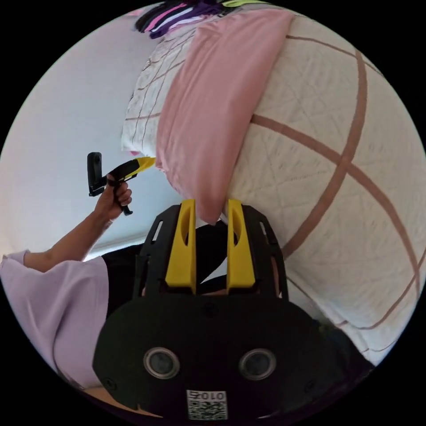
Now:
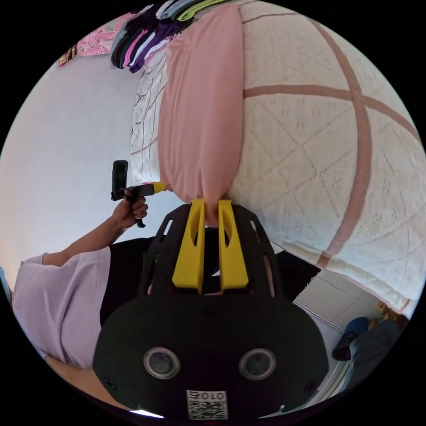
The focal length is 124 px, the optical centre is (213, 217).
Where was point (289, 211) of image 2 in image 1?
hidden
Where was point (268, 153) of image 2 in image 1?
[251, 178]
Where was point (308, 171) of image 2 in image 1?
[275, 203]
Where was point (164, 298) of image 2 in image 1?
on the gripper
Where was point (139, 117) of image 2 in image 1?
[143, 83]
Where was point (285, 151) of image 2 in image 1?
[264, 182]
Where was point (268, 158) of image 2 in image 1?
[250, 182]
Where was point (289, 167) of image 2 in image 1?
[263, 195]
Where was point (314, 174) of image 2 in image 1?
[279, 206]
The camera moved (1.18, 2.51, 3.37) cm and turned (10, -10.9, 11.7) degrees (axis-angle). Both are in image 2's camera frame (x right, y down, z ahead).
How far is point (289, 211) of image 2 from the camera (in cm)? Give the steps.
Match in image 1: hidden, so can't triangulate
Depth ≈ 10.2 cm
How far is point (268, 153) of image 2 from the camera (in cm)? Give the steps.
Match in image 1: (251, 178)
Lens distortion: too large to triangulate
Depth ≈ 9.5 cm
